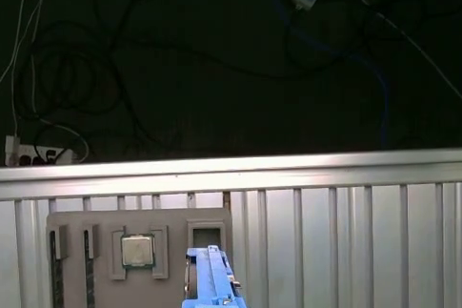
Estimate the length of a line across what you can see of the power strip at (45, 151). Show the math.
Physical size ≈ 21.6 cm
Endpoints: (5, 151), (72, 151)
Size in pixels = 72 - 5 = 67 px
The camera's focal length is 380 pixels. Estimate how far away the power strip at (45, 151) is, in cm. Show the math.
Depth = focal length * physical size / size in pixels = 380 * 21.6 / 67 = 122.5 cm
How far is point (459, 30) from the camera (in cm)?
123.7
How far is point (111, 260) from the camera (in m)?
0.42
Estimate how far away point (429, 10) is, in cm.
123.5
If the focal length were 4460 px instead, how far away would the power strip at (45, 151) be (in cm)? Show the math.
Depth = focal length * physical size / size in pixels = 4460 * 21.6 / 67 = 1437.9 cm
